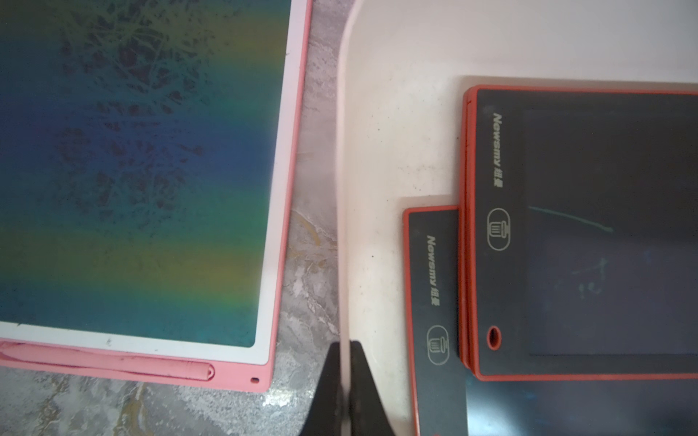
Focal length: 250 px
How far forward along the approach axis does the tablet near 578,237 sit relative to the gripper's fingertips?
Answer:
Approx. 51mm
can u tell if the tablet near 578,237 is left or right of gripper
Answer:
Right
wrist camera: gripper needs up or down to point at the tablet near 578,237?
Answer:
Up
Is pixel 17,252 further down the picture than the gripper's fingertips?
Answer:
No
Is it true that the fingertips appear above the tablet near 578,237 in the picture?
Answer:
No
